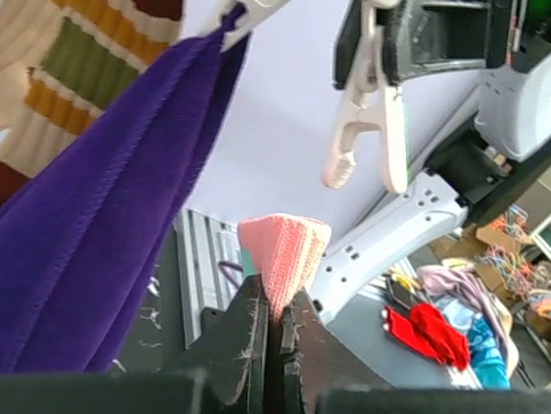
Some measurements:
### Not the pixel distance, the real one: how far is the point at [169, 325] from the point at [483, 189]? In inches, please. No need to be exact. Return JSON.
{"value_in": 15}

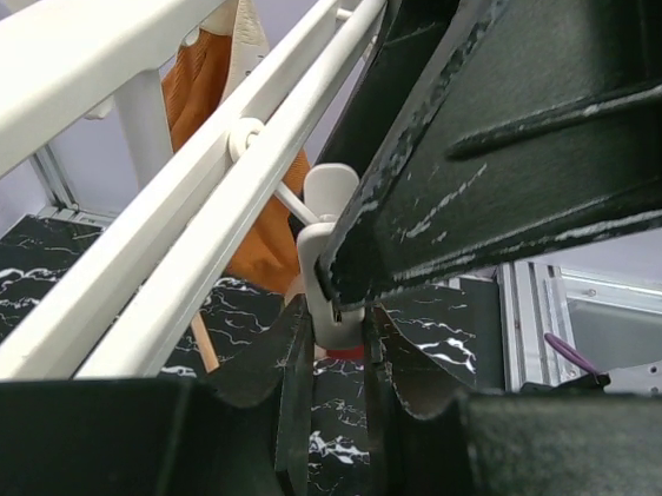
### Not the pixel distance, the real one: how far is the point at [403, 220] from the point at [395, 317]? In inches, please. No need to be exact. Return JSON.
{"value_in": 22}

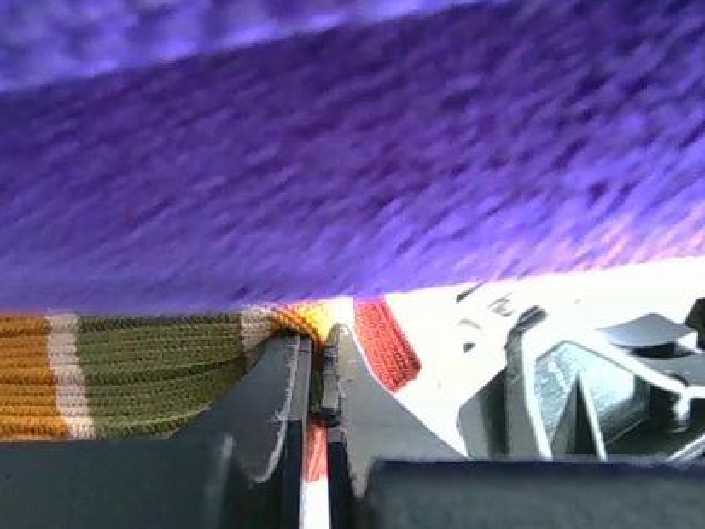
### Not the pixel distance, the real one: how far is the point at [115, 357] from the point at [7, 398]? In inches, please. No need to be exact. Return JSON.
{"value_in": 1}

